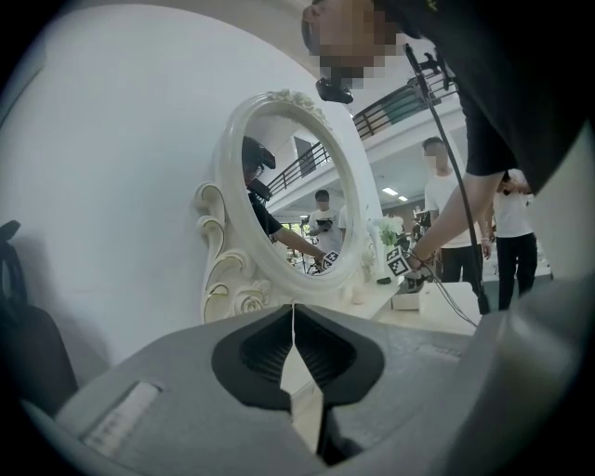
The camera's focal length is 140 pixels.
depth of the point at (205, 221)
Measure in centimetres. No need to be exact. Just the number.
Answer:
21
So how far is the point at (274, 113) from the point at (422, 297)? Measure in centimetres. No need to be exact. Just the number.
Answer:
77
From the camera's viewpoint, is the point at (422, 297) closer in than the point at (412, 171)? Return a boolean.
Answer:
True
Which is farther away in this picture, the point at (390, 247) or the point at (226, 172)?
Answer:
point at (390, 247)
